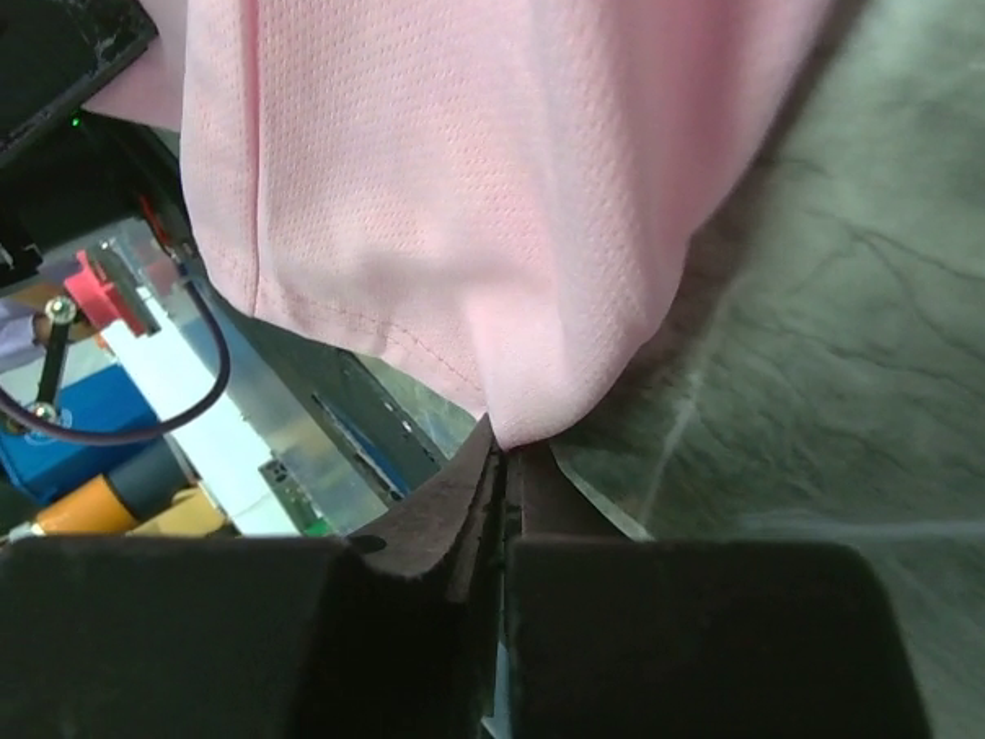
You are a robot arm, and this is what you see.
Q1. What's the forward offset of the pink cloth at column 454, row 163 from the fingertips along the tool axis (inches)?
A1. Close to 0.3 inches.

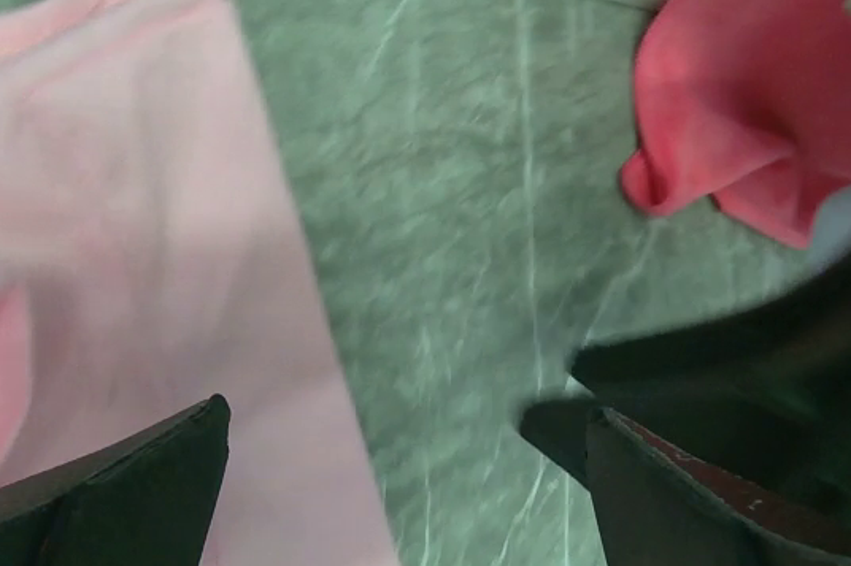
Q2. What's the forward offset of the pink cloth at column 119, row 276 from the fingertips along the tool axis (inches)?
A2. Close to 2.5 inches.

